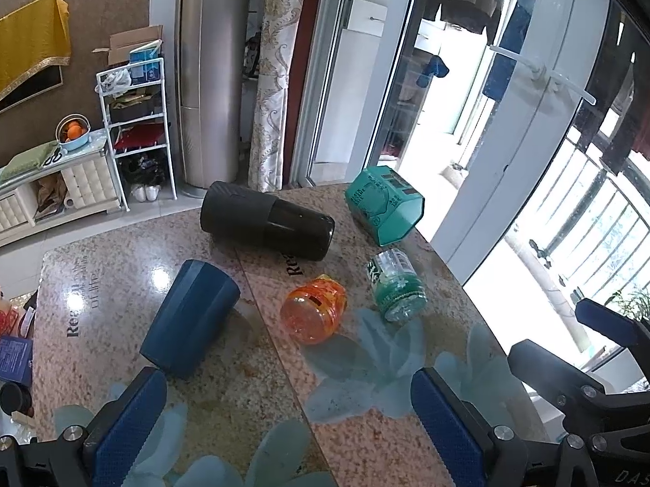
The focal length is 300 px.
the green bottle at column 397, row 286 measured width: 62 mm
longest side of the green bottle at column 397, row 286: 95 mm
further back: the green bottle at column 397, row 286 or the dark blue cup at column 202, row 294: The green bottle
